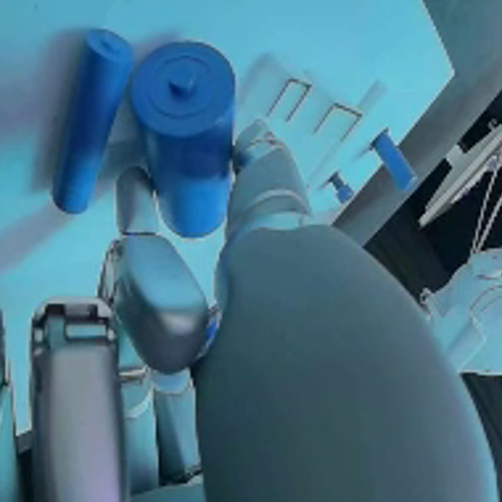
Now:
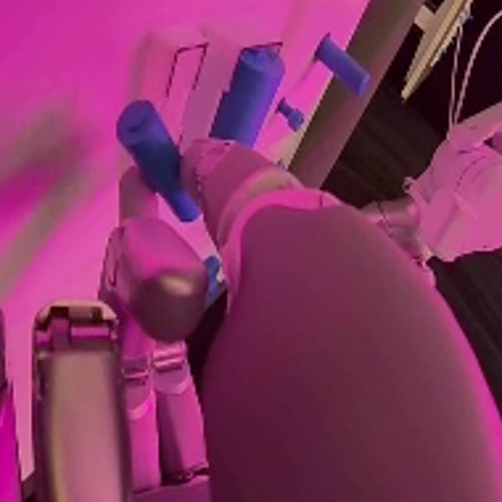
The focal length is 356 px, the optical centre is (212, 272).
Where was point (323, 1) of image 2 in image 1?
[391, 97]
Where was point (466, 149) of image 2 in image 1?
[485, 275]
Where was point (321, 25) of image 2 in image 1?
[383, 118]
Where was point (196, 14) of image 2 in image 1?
[305, 58]
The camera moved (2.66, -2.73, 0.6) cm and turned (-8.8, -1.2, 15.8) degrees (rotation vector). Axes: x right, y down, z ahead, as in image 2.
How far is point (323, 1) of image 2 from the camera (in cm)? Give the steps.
Same point in image 1: (391, 97)
Lens distortion: too large to triangulate
Depth ≈ 20.8 cm
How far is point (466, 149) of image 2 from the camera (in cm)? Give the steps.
Same point in image 1: (485, 275)
Lens distortion: too large to triangulate
Depth ≈ 31.1 cm
